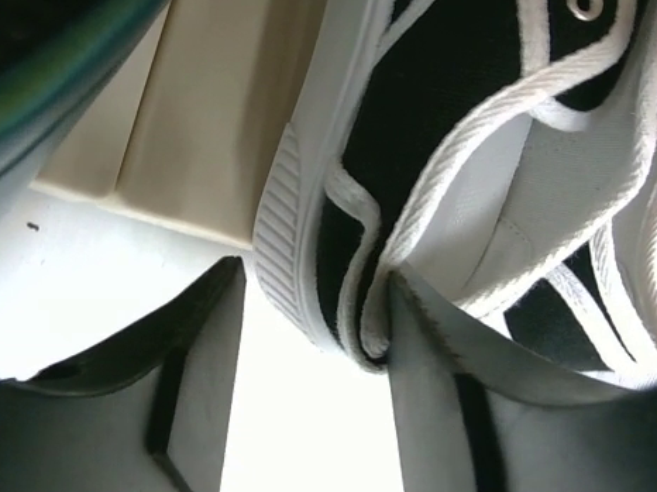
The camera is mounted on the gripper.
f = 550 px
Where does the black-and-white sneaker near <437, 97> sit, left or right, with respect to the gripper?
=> Right
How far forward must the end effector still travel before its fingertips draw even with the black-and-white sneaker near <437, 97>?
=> 1.4 cm
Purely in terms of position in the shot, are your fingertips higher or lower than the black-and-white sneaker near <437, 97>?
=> Lower
